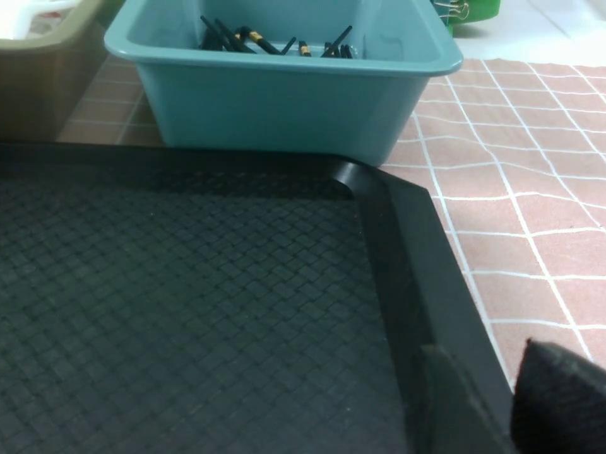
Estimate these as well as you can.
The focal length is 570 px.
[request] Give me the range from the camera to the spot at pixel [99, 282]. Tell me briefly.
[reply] 31.3 cm, roughly.
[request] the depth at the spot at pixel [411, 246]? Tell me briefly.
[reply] 31.6 cm.
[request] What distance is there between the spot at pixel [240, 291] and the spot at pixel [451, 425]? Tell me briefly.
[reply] I get 23.6 cm.
